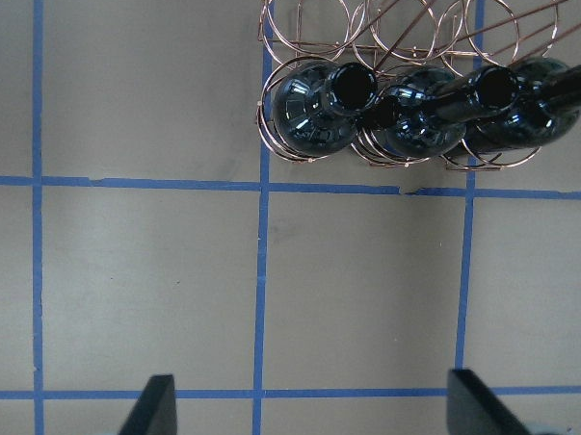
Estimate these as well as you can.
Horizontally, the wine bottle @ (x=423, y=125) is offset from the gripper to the right.
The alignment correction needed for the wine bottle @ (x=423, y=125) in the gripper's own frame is 9.4 cm right and 10.9 cm up.
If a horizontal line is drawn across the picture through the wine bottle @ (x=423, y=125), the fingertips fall below it.
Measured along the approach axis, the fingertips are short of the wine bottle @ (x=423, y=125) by 17.0 cm.
